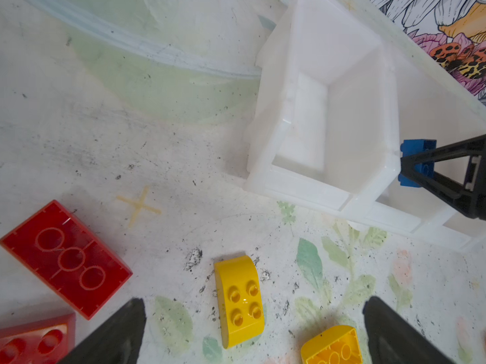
> If the gripper moves 0.07 m in the direction it points, is it still short of the curved yellow brick near [239, 301], or not?
No.
> From the jaws, how far left or right is the curved yellow brick near [239, 301], in meters?
0.011 m left.
